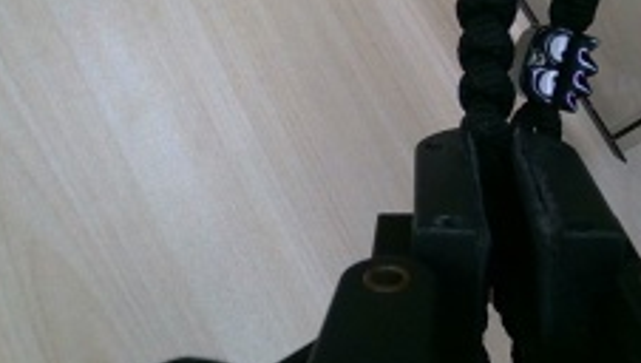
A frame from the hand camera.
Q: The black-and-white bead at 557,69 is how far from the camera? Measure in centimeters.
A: about 8 cm
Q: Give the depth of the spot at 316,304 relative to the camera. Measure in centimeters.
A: about 20 cm
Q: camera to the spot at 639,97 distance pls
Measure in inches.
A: about 7 in
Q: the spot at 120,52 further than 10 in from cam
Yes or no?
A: no
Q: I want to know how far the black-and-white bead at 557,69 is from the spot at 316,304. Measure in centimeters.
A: about 13 cm
